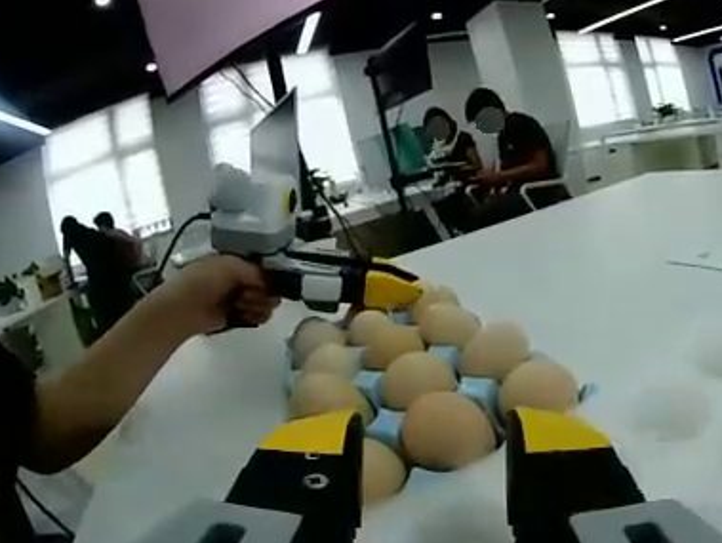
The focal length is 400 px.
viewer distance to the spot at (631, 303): 29.1 cm
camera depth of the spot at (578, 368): 24.0 cm
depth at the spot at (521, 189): 196.6 cm
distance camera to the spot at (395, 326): 26.8 cm
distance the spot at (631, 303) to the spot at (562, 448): 27.7 cm
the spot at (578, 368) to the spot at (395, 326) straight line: 12.9 cm
